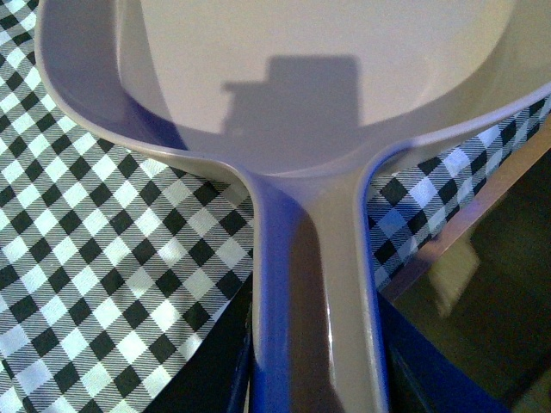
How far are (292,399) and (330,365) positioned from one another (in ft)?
0.04

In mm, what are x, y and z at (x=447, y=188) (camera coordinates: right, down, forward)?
(83, -11, 166)

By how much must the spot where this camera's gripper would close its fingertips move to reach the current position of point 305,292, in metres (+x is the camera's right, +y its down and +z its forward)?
(-0.001, 0.000, -0.011)

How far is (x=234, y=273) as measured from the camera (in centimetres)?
15.8

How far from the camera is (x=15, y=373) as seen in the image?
15.9 centimetres

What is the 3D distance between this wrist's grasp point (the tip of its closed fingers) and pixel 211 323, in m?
0.07

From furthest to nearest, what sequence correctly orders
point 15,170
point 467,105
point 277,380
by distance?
point 15,170 → point 467,105 → point 277,380

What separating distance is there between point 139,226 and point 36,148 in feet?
0.28

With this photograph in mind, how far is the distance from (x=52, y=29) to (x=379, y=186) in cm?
16.1

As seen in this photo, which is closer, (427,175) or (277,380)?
(277,380)

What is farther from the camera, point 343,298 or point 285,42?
point 285,42

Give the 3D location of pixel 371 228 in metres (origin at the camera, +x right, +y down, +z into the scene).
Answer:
(0.045, 0.008, 0.160)

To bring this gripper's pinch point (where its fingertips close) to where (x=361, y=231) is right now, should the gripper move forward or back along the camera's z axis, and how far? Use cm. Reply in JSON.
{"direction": "back", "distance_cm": 2.1}

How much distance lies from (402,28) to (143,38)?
0.14 m

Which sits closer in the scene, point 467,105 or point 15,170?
point 467,105

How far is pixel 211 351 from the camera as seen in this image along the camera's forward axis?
0.07 metres

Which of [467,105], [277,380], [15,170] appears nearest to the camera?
[277,380]

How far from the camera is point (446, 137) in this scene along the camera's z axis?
0.280 ft

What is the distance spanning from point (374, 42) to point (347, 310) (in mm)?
140

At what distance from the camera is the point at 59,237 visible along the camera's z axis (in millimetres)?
177

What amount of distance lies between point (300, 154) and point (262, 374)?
0.11m

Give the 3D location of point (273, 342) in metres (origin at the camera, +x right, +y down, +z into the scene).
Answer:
(0.000, 0.030, 0.077)

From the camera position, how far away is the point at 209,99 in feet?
0.56

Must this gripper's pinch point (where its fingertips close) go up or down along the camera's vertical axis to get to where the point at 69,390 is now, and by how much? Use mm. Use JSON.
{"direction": "down", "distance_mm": 60}

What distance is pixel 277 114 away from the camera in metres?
0.17

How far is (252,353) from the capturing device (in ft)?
0.24

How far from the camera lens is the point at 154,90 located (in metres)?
0.18
